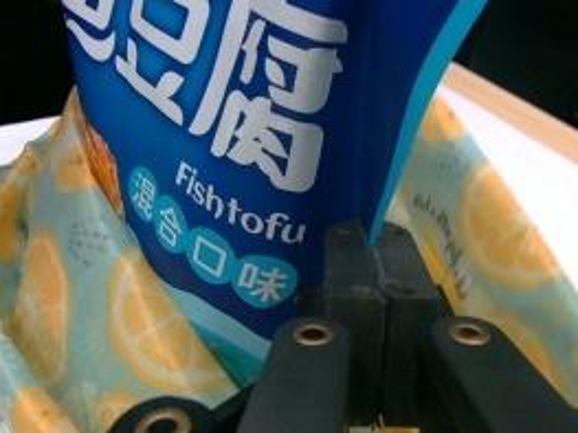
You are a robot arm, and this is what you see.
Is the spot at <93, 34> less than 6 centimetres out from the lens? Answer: No
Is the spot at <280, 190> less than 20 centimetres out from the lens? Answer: Yes
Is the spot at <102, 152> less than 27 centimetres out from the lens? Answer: Yes
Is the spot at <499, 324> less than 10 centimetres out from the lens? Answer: No
